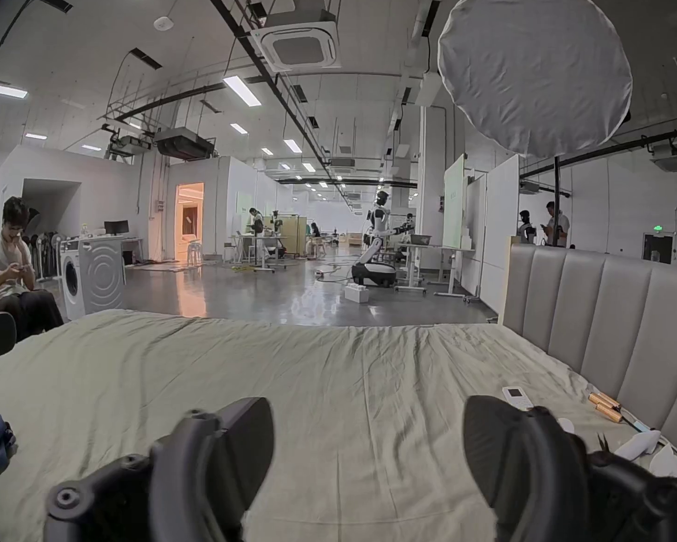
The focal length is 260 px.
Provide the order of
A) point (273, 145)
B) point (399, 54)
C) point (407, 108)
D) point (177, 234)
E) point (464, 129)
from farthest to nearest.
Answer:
point (273, 145), point (177, 234), point (407, 108), point (464, 129), point (399, 54)

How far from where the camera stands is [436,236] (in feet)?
17.928

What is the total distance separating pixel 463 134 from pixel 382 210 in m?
3.531

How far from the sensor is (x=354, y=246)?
687.1 cm

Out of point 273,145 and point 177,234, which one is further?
point 273,145

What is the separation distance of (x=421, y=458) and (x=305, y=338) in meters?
0.583

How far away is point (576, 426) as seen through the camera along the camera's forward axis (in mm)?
318

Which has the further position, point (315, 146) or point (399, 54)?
point (315, 146)

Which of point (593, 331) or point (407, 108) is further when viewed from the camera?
point (407, 108)

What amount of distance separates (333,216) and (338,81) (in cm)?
364.0

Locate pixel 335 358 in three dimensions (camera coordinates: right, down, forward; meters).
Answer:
(-0.012, 0.250, 0.727)

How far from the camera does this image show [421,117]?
562.4cm

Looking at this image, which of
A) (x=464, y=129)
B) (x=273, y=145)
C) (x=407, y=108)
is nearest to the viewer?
(x=464, y=129)

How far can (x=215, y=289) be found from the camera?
3988 millimetres

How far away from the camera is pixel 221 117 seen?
635.3cm

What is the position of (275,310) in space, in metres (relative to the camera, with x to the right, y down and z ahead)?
(-0.736, 0.441, 2.975)

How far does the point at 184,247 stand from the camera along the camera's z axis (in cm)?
677.3

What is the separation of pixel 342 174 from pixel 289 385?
24.556 ft

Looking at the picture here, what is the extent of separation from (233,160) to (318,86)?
3007 mm

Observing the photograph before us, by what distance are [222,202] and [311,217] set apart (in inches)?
97.95

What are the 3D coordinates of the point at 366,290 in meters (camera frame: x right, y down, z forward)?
(0.341, 0.242, 3.255)

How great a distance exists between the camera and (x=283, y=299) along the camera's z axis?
3.433 m

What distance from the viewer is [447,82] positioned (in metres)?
0.933
